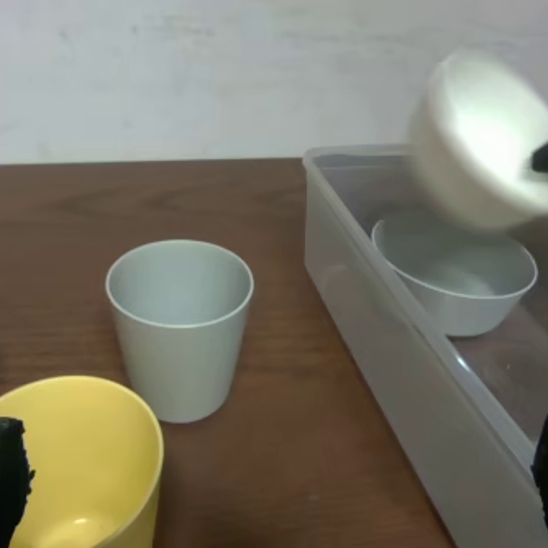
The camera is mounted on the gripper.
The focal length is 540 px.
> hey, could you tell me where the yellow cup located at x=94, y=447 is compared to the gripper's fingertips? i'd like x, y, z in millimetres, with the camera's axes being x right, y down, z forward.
(-77, 51, 138)
